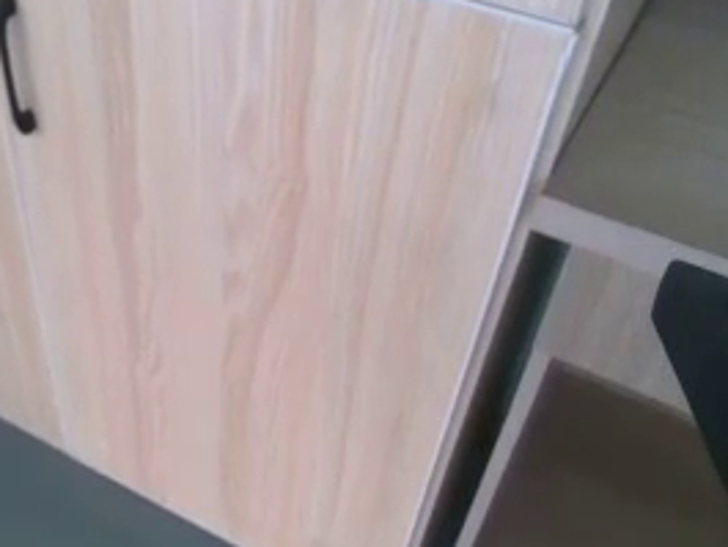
Compared with the spot at pixel <581, 207>, the spot at pixel <325, 520> is farther from the lens by 0.318 m.
